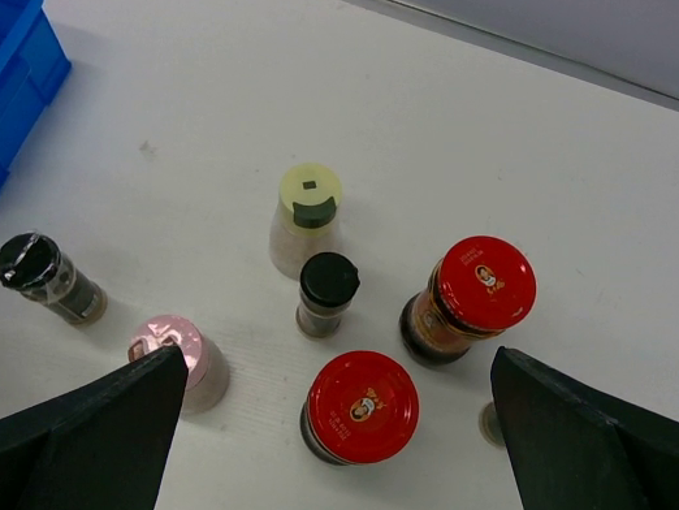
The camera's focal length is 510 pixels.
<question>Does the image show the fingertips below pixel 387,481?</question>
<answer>No.</answer>
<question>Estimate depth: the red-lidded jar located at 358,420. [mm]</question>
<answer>296 mm from the camera.</answer>
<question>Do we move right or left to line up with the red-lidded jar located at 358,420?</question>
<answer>Pretty sure it's right.</answer>
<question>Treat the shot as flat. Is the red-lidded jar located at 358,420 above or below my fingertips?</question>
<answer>The red-lidded jar located at 358,420 appears below the fingertips in the shot.</answer>
